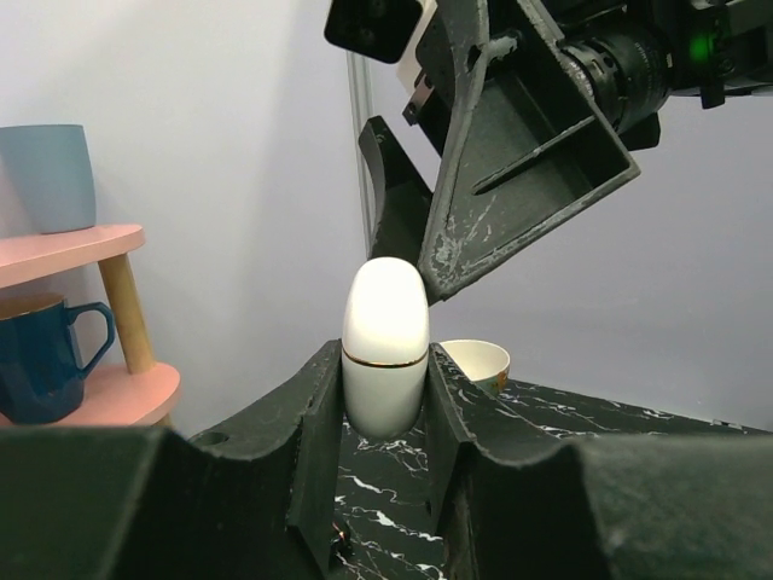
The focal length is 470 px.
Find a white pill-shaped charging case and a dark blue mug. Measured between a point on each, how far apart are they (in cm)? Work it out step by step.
White pill-shaped charging case: pixel (387, 338), depth ≈ 11.2 cm
Dark blue mug: pixel (42, 357), depth ≈ 42.0 cm
Gap in the image plane ≈ 31.5 cm
Depth gap = 42.0 - 11.2 = 30.8 cm
Distance = sqrt(gap in the image plane^2 + depth gap^2) = sqrt(31.5^2 + 30.8^2) = 44.1 cm
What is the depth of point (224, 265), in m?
0.73
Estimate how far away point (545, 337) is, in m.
0.86
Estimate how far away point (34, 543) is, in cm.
3.0
